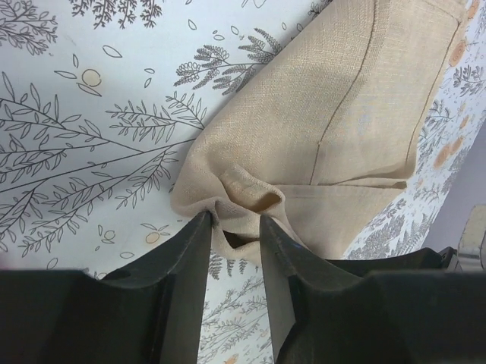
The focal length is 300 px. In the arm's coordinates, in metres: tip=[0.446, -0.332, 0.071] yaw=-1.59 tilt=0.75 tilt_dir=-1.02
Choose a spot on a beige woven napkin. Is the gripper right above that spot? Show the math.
Beige woven napkin: at (311, 148)
Where the gripper would land: (214, 205)
Gap right in the picture ≈ 0.099 m
Gap up in the picture ≈ 0.004 m
Picture right, in the arm's axes = (cos(yaw), sin(yaw)) = (cos(-1.59), sin(-1.59)) = (-0.019, -1.000)
Picture up, in the arm's axes = (-sin(yaw), cos(yaw)) = (1.000, -0.019)
Move = gap right × picture right + gap up × picture up = 0.099 × (-0.019, -1.000) + 0.004 × (1.000, -0.019) = (0.002, -0.099) m
Target = tip + move = (0.446, -0.332) + (0.002, -0.099) = (0.448, -0.431) m
Distance to move = √(0.002² + (-0.099)²) = 0.099 m
Lined up (within 0.02 m)? 0.099 ≥ 0.02, so no
